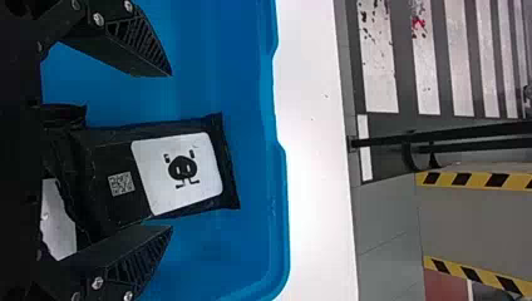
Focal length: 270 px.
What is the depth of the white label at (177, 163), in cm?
20.7
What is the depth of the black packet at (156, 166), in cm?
19.5
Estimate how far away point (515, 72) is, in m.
3.941
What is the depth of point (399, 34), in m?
2.044
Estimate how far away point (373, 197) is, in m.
1.717
